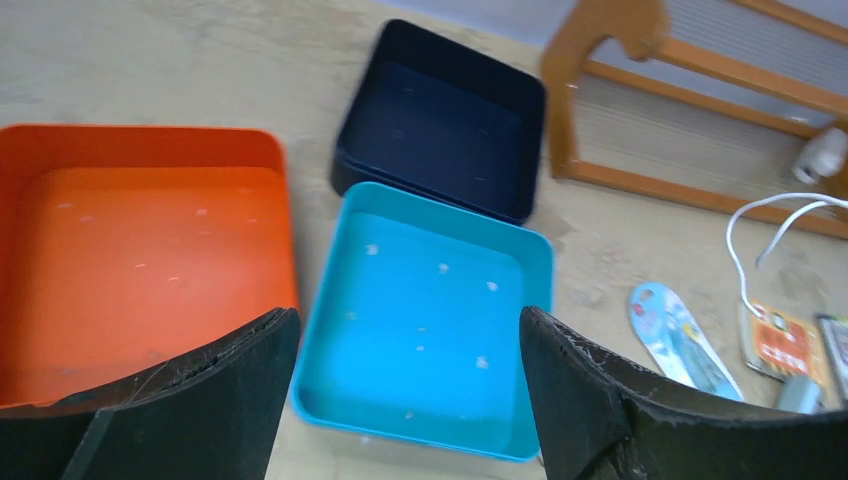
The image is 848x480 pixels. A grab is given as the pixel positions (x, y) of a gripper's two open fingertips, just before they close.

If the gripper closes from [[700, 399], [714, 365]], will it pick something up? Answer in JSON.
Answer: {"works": true}

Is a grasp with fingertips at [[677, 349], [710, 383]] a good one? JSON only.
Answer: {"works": false, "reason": "too_narrow"}

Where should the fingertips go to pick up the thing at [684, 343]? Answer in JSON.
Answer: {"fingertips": [[679, 384], [710, 352]]}

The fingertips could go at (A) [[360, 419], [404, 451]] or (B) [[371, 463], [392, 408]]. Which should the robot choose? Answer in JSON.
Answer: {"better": "B", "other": "finger_hits_object"}

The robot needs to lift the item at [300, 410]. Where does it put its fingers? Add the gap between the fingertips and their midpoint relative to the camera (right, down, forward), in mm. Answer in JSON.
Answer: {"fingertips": [[351, 452], [364, 411]], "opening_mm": 27, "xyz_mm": [-50, 130, 297]}

